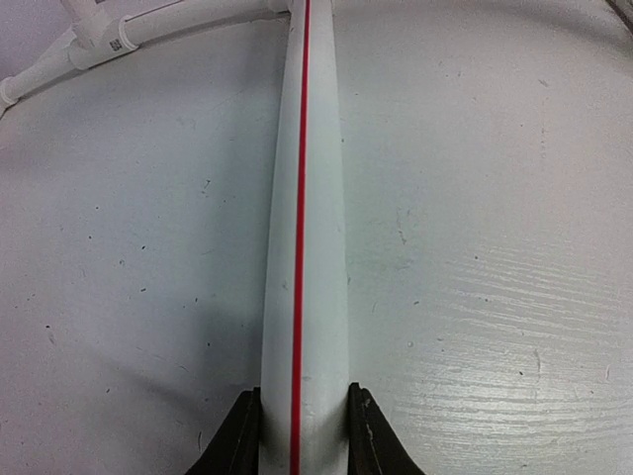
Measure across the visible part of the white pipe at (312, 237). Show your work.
Actual size ≈ 2.7 cm
Endpoints: (269, 237), (344, 237)
Size in the image = 344 - 269 = 75 px
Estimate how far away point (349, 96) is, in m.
0.163
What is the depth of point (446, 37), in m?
0.180
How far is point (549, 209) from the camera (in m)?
0.117
